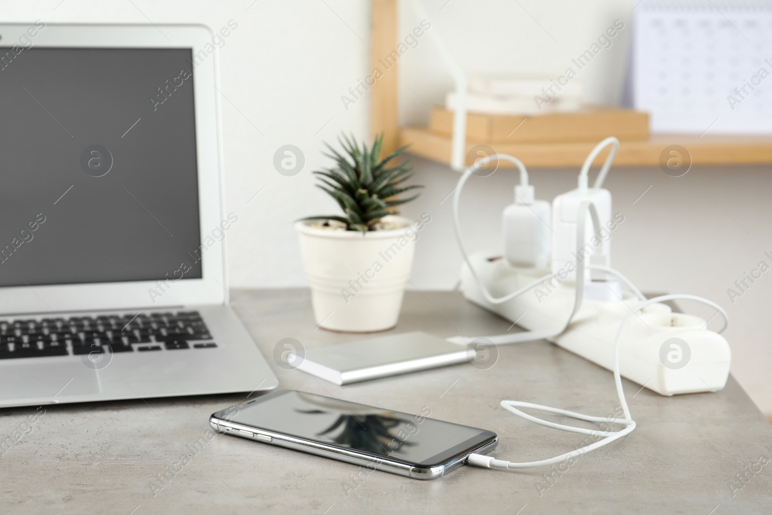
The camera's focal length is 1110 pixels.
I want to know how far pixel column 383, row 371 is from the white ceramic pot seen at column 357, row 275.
9.5 cm
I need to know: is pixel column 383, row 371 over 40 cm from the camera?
yep
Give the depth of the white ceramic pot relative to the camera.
72.5 cm
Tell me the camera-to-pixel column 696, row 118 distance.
101.7 cm
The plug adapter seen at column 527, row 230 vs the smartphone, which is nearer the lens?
the smartphone
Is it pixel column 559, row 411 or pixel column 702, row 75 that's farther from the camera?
pixel column 702, row 75
